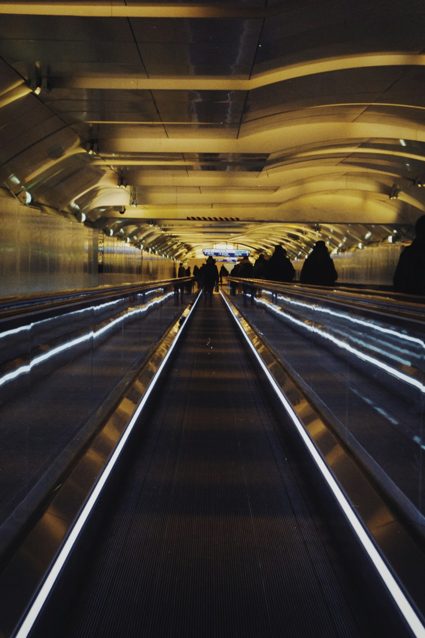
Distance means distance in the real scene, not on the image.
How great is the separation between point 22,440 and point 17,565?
69cm

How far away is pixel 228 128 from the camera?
15180 mm

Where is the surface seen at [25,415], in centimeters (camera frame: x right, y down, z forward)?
(-99, 51, 326)

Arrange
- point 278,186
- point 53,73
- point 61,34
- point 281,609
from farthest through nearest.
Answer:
point 278,186
point 53,73
point 61,34
point 281,609

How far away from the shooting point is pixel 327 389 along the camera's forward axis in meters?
5.77

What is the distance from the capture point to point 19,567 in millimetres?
2693

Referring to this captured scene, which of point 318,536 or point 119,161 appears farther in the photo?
point 119,161

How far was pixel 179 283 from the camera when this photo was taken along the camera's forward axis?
67.6 ft

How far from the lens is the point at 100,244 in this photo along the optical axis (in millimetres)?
31375

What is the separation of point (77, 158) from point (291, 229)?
89.5 ft

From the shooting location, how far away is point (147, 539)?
3.63 metres

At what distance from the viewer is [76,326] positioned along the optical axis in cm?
467

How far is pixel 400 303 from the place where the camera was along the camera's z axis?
496 cm

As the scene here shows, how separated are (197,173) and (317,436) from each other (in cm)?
1826

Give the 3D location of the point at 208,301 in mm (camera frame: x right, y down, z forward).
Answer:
(-210, -809, 29094)

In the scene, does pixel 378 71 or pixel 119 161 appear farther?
pixel 119 161

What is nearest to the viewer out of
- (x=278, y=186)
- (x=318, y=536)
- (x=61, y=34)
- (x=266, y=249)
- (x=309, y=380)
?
(x=318, y=536)

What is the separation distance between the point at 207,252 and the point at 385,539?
229ft

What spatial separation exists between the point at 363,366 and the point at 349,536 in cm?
140

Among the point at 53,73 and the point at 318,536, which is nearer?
the point at 318,536

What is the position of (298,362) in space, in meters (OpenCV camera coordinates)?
(1.09, 0.55, 7.83)

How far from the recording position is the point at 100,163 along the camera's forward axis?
65.5 feet

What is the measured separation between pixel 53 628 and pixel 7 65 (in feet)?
34.4
